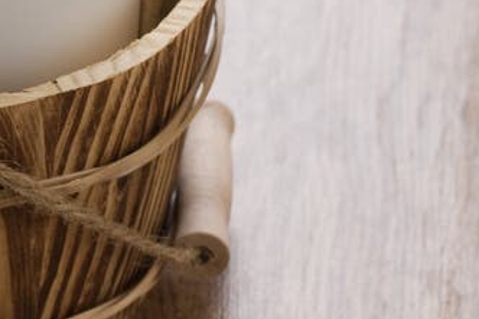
How long would a straight line from the spot at pixel (x=267, y=72) to the wooden handle peg at (x=207, y=186) be? Tell me briefly.
Answer: Approximately 9.7 cm.
How long would a straight line from the spot at pixel (x=214, y=316) to the spot at pixel (x=346, y=299) be? Tell me briefly.
Answer: Approximately 4.3 cm.
Find the distance between the spot at pixel (x=214, y=316) and the camera. Answer in a sentence.
Answer: That's 75.1 cm.
What's the z-distance of the spot at pixel (x=346, y=299) from the camera? Tell me briefly.
Answer: Somewhere near 75.6 cm.
What depth would a depth sensor at the camera report for the wooden handle peg? Tell me briefly.
Answer: Roughly 75.2 cm.
Give me the depth of the spot at pixel (x=267, y=72). Answer in a sentence.
Answer: The spot at pixel (x=267, y=72) sits about 84.1 cm away.
Tell me how far into the scene the spot at pixel (x=104, y=136) sits, measured from the camera. Tell me briefly.
Answer: Maybe 66.9 cm.
